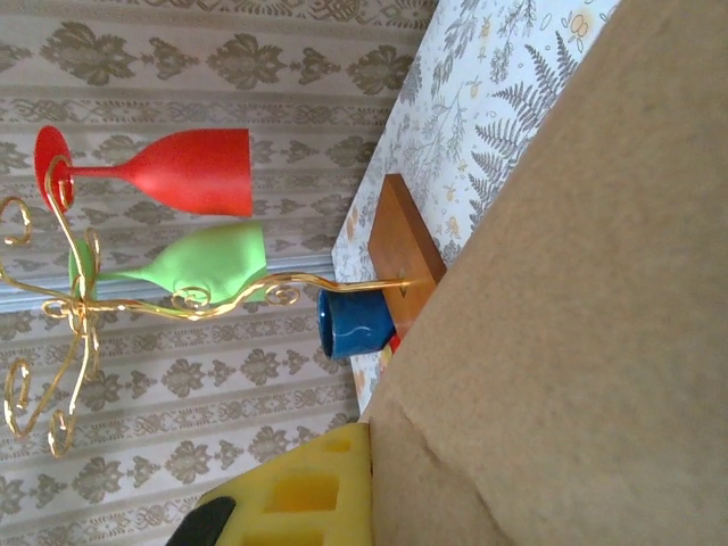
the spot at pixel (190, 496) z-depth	29 inches
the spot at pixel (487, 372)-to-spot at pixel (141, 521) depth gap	25 inches
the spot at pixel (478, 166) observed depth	14 inches
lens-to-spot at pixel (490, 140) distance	13 inches
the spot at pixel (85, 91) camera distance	17 inches
